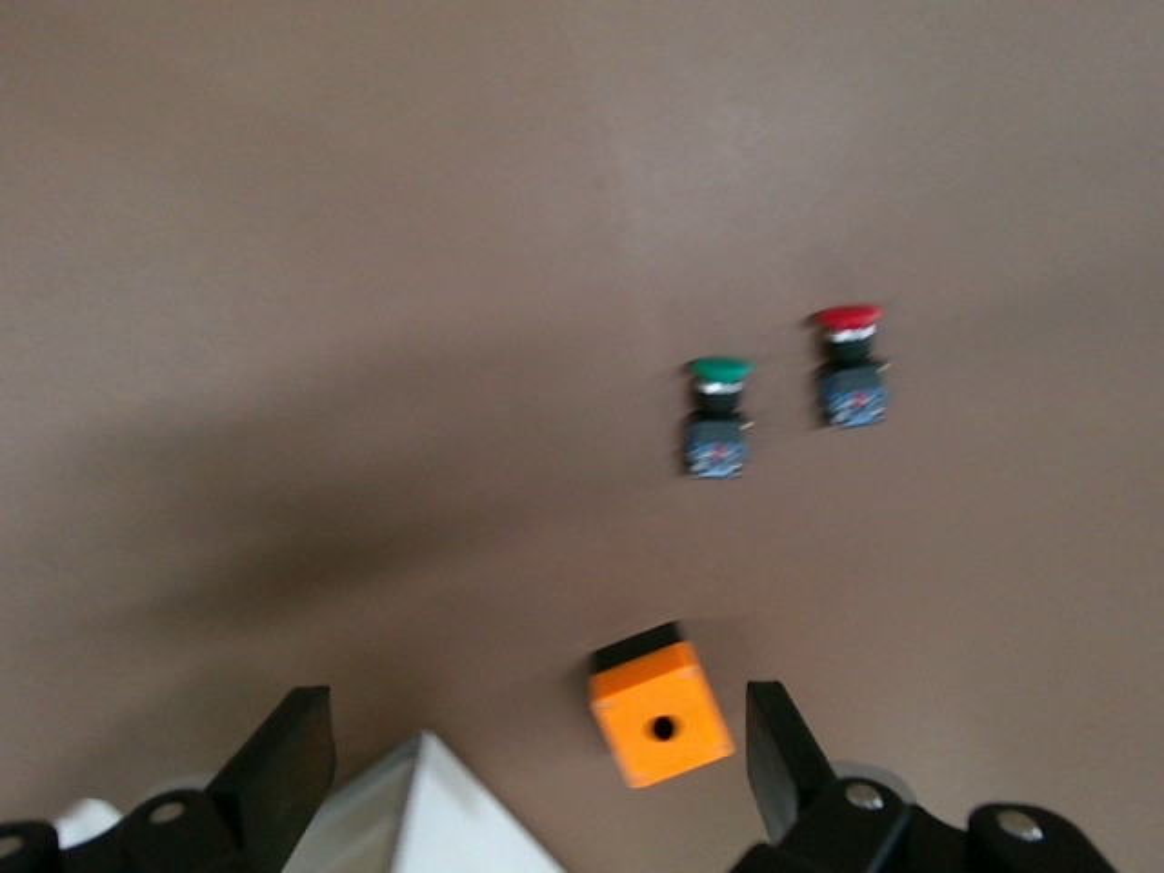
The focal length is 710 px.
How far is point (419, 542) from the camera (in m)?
0.509
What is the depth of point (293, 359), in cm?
47.3
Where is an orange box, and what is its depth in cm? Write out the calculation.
Position in the image: (652, 701)
Edge pixels: (627, 640), (680, 772)
Size in the image = sqrt((680 - 627)^2 + (772 - 640)^2) = 142 px
True size ≈ 9.7 cm
Depth = focal length * true size / size in the image = 710 * 9.7 / 142 = 48.5 cm
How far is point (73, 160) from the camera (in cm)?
43.6
